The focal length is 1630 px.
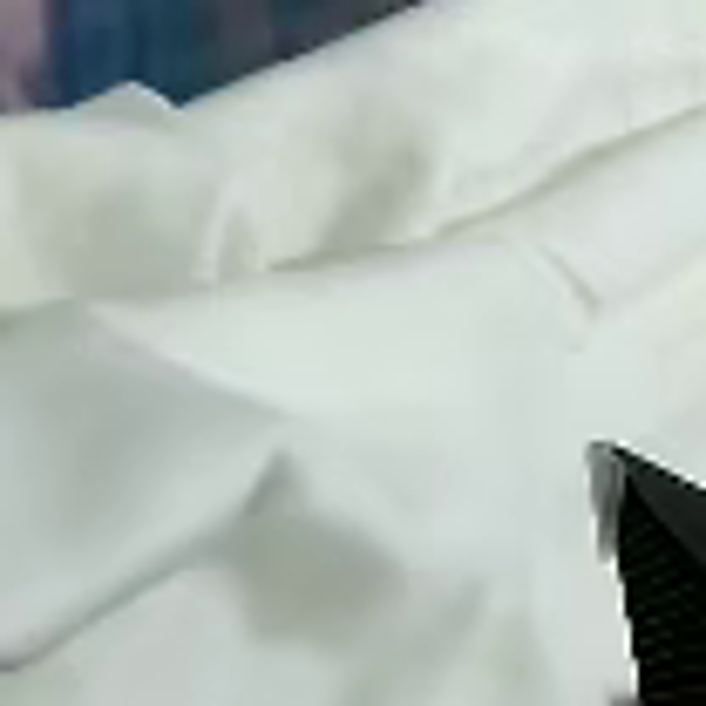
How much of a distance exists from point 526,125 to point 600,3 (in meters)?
0.040

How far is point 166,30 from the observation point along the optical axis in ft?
0.881

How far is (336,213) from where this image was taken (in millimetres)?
301

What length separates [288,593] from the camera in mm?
294

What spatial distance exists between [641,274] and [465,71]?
0.084m

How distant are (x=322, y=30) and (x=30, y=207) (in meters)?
0.081

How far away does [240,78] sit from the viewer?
284 mm

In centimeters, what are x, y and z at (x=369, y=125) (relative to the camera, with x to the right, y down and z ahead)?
(0.3, -4.3, 30.7)

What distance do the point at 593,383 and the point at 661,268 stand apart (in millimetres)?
40

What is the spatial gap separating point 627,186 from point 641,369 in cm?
4.9

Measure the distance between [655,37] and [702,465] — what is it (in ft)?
0.383

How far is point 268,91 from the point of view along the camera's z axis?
11.29 inches

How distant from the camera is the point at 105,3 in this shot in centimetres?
25.7

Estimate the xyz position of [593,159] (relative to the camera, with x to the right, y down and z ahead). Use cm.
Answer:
(5.5, -4.4, 37.3)

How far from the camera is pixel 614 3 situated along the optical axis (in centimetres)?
37.4

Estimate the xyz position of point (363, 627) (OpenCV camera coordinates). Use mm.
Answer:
(2, 51, 309)

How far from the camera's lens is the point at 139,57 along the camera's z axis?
10.42 inches

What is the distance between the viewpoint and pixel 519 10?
1.126ft
